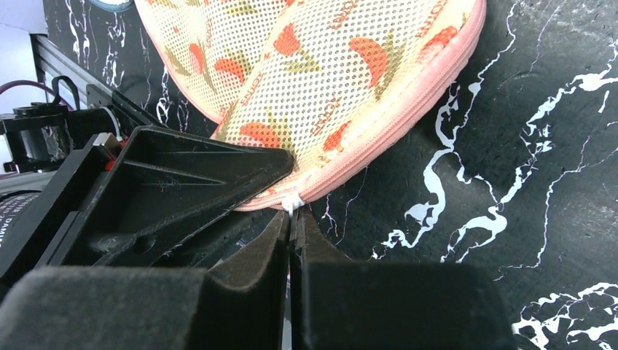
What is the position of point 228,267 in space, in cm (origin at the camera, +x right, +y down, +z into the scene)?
(-2.0, 2.2, 7.8)

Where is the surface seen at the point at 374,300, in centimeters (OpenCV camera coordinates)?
(0.6, 1.2, 3.1)

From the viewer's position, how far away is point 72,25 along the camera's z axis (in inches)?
19.94

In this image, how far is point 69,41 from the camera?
530mm

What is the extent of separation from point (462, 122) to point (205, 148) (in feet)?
0.534

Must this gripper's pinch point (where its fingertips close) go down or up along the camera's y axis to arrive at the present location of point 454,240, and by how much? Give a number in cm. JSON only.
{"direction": "down", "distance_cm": 2.9}

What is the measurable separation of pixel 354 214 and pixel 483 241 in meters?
0.102

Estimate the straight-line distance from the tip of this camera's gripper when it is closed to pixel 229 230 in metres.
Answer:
0.032

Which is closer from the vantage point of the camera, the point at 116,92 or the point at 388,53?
the point at 388,53

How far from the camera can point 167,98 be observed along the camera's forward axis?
403 mm

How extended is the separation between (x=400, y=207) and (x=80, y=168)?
21.0cm

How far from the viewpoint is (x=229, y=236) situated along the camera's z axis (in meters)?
0.154

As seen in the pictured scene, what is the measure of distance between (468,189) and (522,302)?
0.673 ft

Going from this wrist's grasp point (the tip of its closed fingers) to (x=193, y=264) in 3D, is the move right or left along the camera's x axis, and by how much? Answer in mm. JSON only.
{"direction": "left", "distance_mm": 48}

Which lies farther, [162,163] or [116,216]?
[162,163]

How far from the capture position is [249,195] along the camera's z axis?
14.6 centimetres

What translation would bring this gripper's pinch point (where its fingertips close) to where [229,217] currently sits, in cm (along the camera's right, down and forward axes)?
(-3.1, 0.2, 0.5)

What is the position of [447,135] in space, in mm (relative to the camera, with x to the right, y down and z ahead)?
(94, -29, 216)

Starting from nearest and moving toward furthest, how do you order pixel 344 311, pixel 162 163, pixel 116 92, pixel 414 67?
pixel 344 311
pixel 414 67
pixel 162 163
pixel 116 92

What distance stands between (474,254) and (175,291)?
239mm

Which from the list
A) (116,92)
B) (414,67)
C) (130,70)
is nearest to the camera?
(414,67)

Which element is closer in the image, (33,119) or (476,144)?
(476,144)

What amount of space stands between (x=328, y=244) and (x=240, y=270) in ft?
0.103

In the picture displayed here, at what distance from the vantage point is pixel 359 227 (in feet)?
0.916

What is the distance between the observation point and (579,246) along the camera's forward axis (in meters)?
0.188

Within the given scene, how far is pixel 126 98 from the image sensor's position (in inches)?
18.43

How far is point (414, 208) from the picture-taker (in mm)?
244
